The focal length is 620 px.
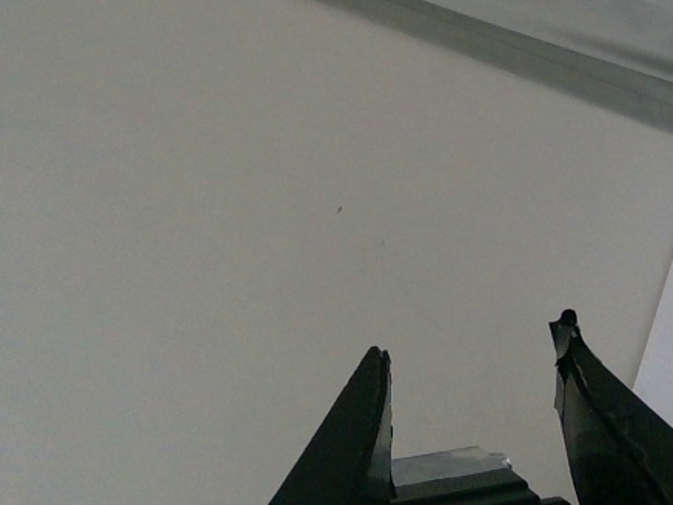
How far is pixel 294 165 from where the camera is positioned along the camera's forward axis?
786 millimetres

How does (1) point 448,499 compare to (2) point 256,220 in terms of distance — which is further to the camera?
(2) point 256,220

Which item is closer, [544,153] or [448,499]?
[448,499]

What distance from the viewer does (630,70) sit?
2.443 feet

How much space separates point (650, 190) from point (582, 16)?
250 millimetres

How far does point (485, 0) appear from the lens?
2.265ft

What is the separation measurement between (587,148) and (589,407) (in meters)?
0.752

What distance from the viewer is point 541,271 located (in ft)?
2.548

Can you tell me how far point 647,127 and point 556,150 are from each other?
12.3cm

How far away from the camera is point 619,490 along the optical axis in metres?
0.074

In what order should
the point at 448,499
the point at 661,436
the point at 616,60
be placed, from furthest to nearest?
the point at 616,60
the point at 448,499
the point at 661,436

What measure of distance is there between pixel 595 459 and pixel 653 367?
74.2cm

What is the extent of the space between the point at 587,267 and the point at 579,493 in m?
0.743

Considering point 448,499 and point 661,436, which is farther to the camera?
point 448,499

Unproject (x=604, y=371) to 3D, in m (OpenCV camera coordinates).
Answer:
(0.038, 0.017, 0.086)

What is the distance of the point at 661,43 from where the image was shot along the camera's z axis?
2.212 feet

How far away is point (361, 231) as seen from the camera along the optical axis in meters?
0.789

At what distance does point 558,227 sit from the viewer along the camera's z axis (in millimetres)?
770

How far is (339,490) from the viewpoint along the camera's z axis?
70 millimetres

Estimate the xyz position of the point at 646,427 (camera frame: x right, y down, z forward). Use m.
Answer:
(0.038, 0.022, 0.074)

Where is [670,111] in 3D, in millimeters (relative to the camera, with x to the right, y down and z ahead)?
(433, -182, 745)

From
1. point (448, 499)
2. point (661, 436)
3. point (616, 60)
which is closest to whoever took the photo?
point (661, 436)
